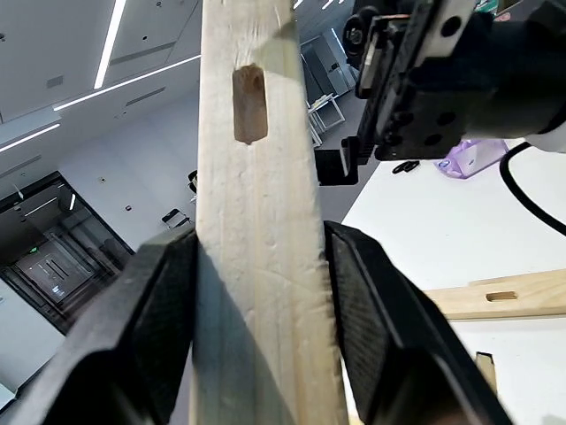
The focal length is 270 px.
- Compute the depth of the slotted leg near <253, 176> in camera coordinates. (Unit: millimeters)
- I'd estimate 90 millimeters.
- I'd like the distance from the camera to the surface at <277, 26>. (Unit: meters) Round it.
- I'd say 0.11 meters.
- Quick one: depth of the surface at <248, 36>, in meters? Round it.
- Roughly 0.11 meters from the viewpoint.
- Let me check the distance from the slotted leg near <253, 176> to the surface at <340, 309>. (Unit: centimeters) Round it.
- I get 5 centimeters.
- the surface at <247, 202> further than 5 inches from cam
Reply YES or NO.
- NO
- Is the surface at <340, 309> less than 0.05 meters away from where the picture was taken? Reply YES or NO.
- NO
